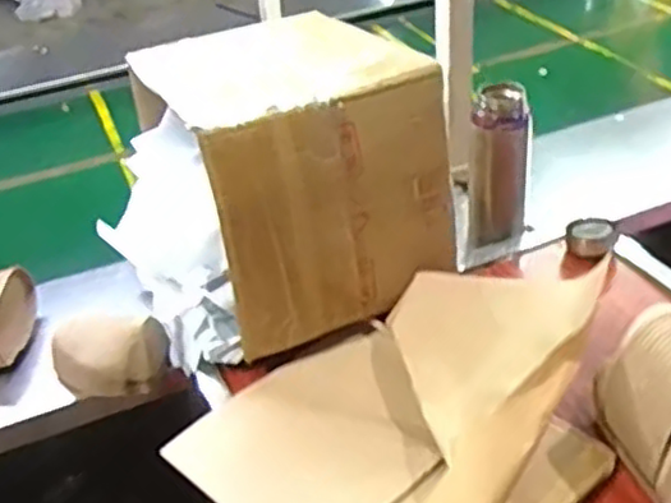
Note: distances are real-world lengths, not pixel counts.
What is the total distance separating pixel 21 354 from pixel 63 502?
2.421 feet

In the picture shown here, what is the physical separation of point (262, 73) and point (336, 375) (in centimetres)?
36.3

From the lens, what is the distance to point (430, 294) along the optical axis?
37.64 inches

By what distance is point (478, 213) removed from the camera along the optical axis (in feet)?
3.73

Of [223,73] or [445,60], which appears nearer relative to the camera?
[223,73]

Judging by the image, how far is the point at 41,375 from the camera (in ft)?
3.33

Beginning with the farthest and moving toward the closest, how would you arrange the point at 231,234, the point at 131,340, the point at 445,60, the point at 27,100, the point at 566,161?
the point at 27,100, the point at 566,161, the point at 445,60, the point at 131,340, the point at 231,234

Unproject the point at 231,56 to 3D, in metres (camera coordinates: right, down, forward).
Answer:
(-0.127, -0.239, 1.004)

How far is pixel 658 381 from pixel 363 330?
37.4 centimetres

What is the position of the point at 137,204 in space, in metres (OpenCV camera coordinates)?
(-0.252, -0.059, 1.038)

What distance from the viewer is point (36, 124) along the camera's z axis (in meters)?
1.71

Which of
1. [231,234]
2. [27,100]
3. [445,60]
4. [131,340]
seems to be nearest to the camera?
[231,234]

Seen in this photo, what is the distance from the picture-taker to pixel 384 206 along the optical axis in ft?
3.06

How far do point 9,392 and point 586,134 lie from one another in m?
1.03

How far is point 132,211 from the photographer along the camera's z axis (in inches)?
40.69

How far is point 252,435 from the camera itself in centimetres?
89.3

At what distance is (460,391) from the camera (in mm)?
849

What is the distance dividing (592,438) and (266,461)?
333mm

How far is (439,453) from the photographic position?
806mm

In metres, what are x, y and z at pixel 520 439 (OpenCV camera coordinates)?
(0.160, 0.163, 0.723)

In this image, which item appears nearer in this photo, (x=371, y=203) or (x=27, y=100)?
(x=371, y=203)

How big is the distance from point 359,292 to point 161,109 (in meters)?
0.38

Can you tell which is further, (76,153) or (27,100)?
(27,100)
